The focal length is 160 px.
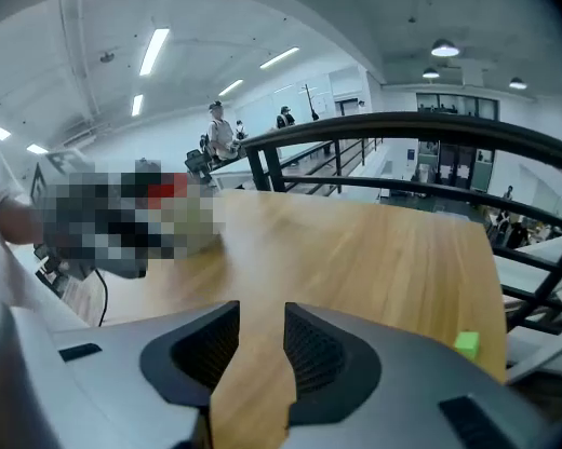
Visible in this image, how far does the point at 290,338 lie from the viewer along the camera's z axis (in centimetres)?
9.8

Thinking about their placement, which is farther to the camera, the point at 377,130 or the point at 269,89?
the point at 269,89

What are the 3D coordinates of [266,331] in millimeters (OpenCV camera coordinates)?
(-21, 175, 237)

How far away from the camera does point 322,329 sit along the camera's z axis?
7.1cm

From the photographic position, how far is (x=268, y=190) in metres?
1.024

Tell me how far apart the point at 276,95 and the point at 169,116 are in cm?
338.0

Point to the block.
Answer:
[468, 345]

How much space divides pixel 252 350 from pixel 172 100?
20.413ft

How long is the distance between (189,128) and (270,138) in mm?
5307

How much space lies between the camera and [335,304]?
0.256 m

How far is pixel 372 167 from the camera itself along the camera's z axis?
266.8cm

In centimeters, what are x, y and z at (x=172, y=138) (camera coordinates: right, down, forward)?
(-331.1, -270.2, 408.4)

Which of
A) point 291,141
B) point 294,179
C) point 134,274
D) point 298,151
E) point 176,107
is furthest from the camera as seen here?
point 176,107

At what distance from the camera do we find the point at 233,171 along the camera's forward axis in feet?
5.111

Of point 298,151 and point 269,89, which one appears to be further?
point 269,89

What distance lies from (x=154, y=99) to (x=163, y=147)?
1.521 meters

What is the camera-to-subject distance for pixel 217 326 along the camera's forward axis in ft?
0.261

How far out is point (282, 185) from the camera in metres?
0.889
